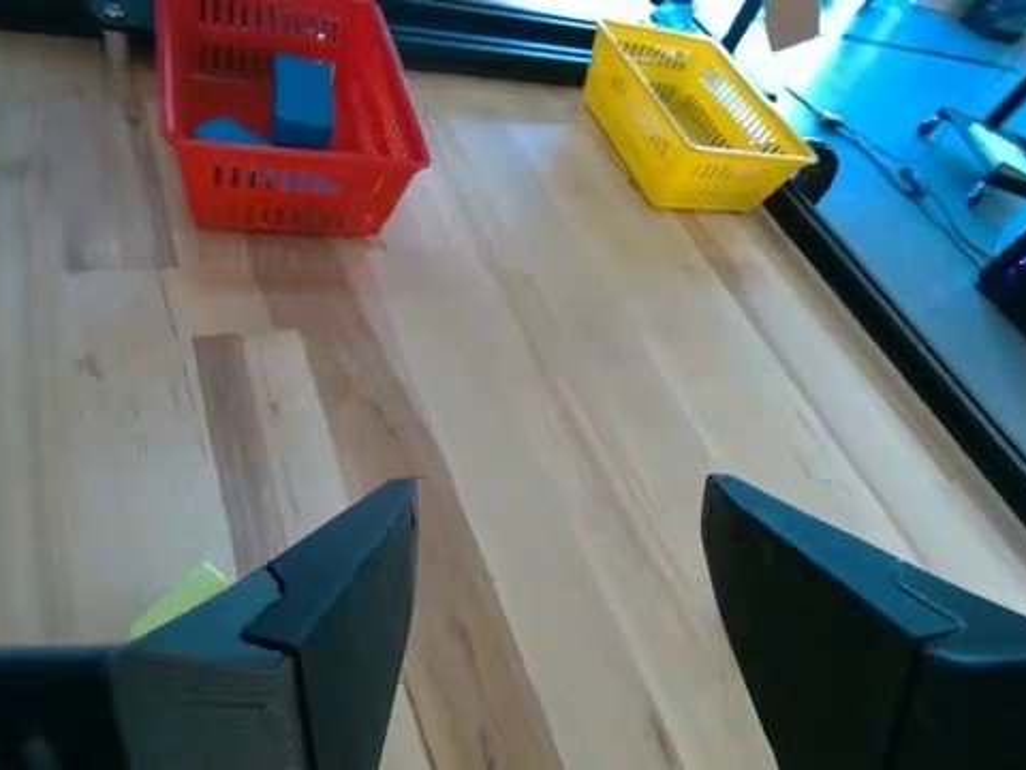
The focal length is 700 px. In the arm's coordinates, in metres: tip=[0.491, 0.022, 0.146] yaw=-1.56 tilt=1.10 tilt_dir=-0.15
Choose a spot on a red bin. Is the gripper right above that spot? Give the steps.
Red bin: at (278, 97)
Going straight down, the gripper lands at: (398, 746)
Gap right in the image ~ -0.099 m
Gap up in the image ~ 0.290 m
Image right, in the arm's axes = (cos(yaw), sin(yaw)) = (cos(-1.56), sin(-1.56)) = (0.011, -1.000)
Image up, in the arm's axes = (-sin(yaw), cos(yaw)) = (1.000, 0.011)
Move = gap right * image right + gap up * image up = -0.099 * (0.011, -1.000) + 0.290 * (1.000, 0.011) = (0.289, 0.102) m
New position = tip + move = (0.491, 0.022) + (0.289, 0.102) = (0.780, 0.124) m
Distance to move = sqrt(0.289**2 + 0.102**2) = 0.306 m
Lined up (within 0.02 m)? 0.306 >= 0.02, so no
